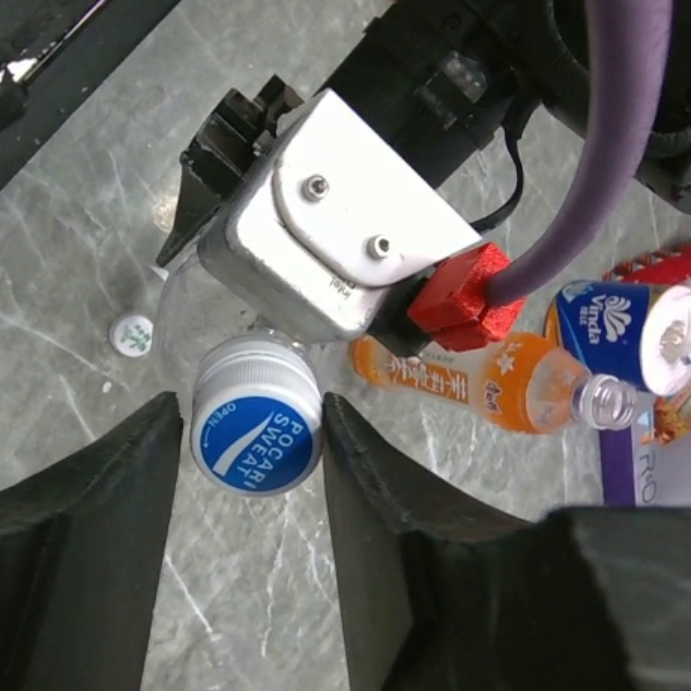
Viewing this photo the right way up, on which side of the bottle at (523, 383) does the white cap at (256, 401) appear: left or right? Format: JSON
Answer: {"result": "left"}
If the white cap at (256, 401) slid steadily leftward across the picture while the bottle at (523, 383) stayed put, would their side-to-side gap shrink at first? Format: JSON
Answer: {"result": "no"}
